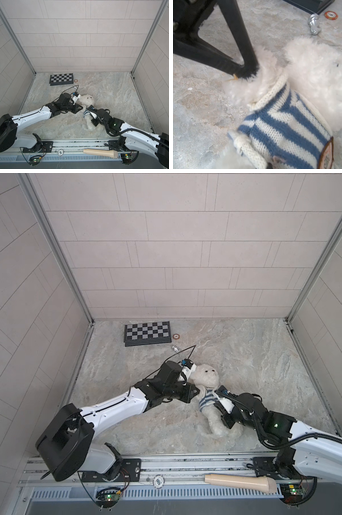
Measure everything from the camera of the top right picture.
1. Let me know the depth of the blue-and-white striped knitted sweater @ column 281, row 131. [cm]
9.6
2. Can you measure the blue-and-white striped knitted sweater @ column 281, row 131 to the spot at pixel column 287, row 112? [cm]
1.8
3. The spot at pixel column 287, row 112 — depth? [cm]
10.6
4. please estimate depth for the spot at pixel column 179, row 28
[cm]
8.7
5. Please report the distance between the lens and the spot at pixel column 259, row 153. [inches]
3.3
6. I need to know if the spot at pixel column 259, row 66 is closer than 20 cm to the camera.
Yes.
